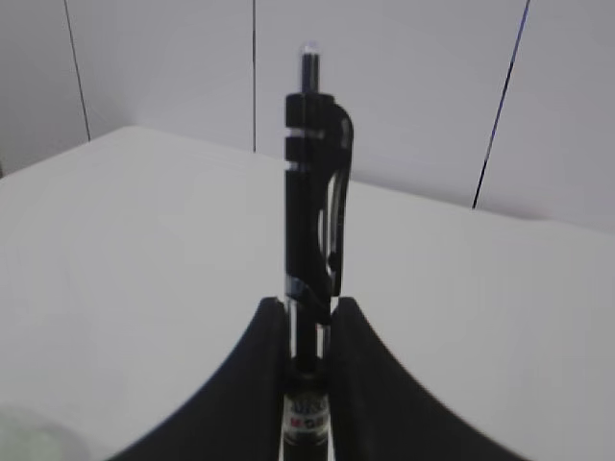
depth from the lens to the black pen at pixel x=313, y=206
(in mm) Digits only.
106

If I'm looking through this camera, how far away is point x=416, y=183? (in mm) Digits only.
794

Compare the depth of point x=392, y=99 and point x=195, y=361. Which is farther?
point x=392, y=99

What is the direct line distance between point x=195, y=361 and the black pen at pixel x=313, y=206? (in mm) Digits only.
389

